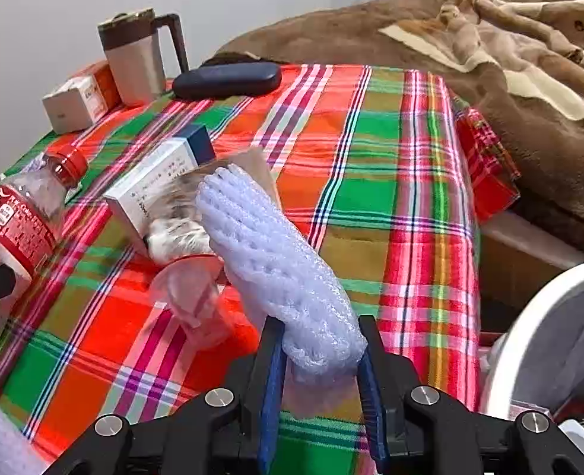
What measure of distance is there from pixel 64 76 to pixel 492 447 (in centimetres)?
121.5

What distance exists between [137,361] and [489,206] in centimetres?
39.8

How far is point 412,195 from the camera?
253 millimetres

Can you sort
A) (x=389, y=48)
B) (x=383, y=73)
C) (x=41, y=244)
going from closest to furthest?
(x=41, y=244)
(x=383, y=73)
(x=389, y=48)

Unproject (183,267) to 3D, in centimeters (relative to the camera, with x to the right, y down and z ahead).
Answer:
(-5.8, 1.6, 18.9)

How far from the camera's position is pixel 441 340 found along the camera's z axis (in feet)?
0.56

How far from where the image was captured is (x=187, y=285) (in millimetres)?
189

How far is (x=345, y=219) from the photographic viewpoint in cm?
24.7

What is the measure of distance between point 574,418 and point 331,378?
0.27 meters

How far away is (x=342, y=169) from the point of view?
287 mm

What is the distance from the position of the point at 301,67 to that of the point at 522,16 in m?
0.75

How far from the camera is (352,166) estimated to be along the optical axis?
0.29 m

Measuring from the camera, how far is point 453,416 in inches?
2.66

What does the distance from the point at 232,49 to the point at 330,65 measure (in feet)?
0.80

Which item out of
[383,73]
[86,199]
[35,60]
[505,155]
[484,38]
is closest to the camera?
[86,199]

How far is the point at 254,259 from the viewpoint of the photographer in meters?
0.12

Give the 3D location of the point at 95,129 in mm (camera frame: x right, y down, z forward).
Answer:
(-272, -148, 436)

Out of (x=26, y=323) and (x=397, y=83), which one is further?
(x=397, y=83)

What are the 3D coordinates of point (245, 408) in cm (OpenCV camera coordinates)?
(-1.1, 3.9, 7.7)

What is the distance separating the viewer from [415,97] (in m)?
0.37

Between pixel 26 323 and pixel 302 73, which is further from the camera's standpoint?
pixel 302 73

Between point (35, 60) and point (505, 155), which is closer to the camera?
point (505, 155)

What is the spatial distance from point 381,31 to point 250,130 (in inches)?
17.00
